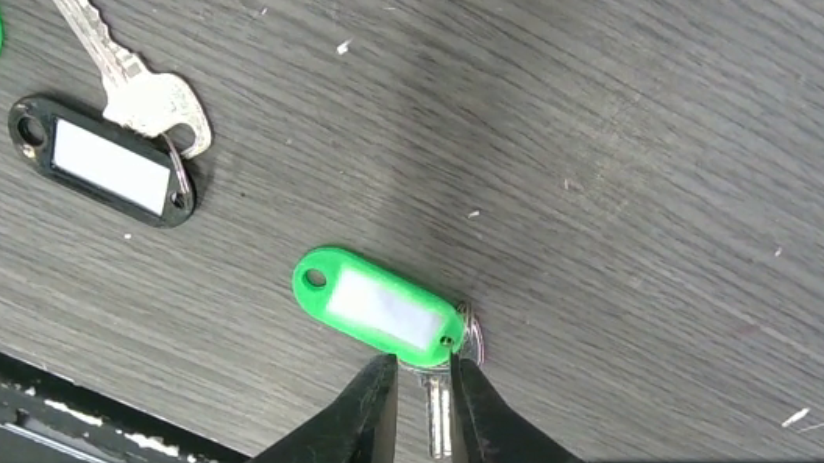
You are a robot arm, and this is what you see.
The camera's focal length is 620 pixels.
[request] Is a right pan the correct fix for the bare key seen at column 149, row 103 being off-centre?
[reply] No
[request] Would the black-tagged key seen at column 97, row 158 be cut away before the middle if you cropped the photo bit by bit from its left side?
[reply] Yes
